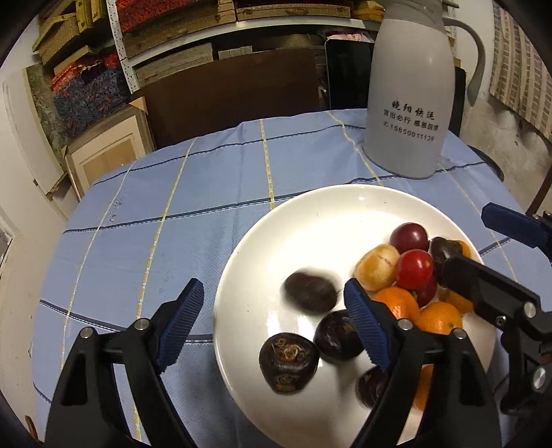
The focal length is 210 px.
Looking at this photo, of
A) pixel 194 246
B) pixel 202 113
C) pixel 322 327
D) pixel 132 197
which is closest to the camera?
pixel 322 327

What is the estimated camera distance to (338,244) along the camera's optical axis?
0.671ft

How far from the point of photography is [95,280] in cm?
21.4

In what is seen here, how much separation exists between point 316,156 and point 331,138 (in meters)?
0.066

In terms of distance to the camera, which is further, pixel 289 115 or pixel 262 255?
pixel 289 115

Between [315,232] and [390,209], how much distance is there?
0.091m

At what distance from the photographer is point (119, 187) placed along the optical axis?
1.172 feet

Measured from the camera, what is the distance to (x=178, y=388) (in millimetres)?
133

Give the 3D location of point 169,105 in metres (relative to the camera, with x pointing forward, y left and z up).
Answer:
(0.795, 0.486, 0.568)

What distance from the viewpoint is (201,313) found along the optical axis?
0.181 meters

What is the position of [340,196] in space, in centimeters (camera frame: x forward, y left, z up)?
(21.8, -7.2, 3.2)

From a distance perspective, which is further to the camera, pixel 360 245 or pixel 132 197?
pixel 132 197

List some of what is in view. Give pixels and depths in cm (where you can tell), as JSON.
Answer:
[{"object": "white plate", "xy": [320, 203], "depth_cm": 21.7}, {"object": "curled crown", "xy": [288, 361], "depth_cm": 12.0}, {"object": "tabletop", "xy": [172, 192], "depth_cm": 31.3}, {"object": "dark water chestnut", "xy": [310, 293]}]

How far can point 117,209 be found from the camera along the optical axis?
1.022 ft

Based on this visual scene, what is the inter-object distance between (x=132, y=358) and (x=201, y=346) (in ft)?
0.411

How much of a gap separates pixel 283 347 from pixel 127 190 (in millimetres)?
399

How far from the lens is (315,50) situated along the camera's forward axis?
70.9cm

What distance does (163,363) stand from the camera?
0.059 metres
